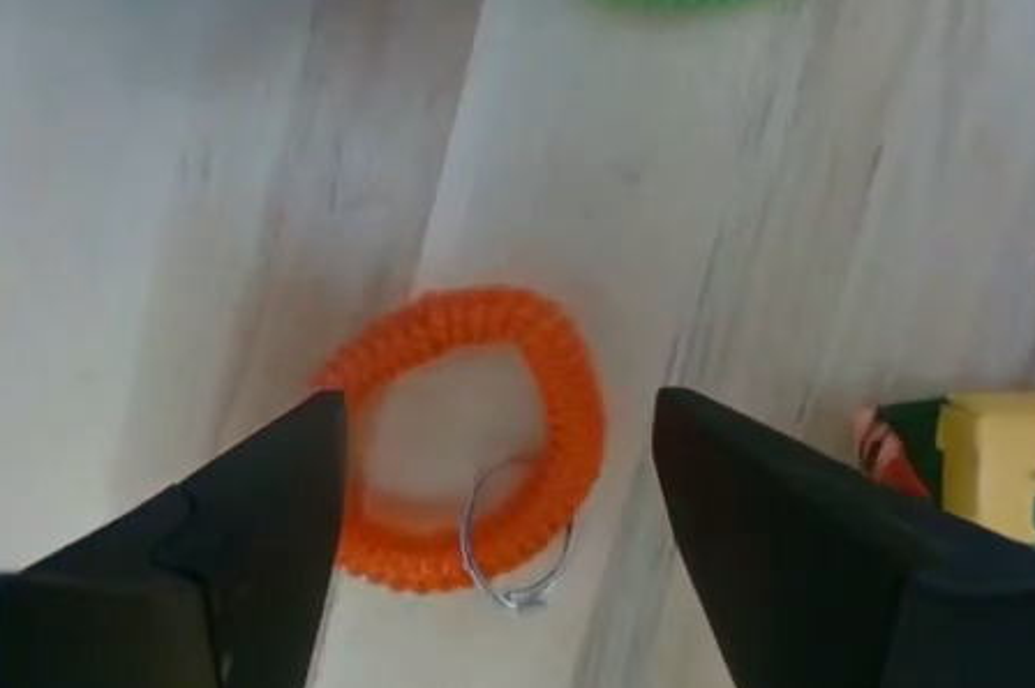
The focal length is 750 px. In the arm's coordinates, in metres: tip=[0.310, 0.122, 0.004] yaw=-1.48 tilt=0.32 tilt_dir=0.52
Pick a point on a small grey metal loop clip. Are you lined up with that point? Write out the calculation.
Small grey metal loop clip: at (504, 557)
Where the gripper would land: (514, 403)
Error right in the picture ≈ -0.001 m
Error up in the picture ≈ -0.025 m
Picture right, in the arm's axes = (cos(yaw), sin(yaw)) = (cos(-1.48), sin(-1.48)) = (0.091, -0.996)
Picture up, in the arm's axes = (-sin(yaw), cos(yaw)) = (0.996, 0.091)
Move = error right × picture right + error up × picture up = -0.001 × (0.091, -0.996) + (-0.025) × (0.996, 0.091) = (-0.025, -0.001) m
New position = tip + move = (0.310, 0.122) + (-0.025, -0.001) = (0.285, 0.121) m
Distance to move = √((-0.025)² + (-0.001)²) = 0.025 m
Lined up (within 0.02 m)? 0.025 ≥ 0.02, so no
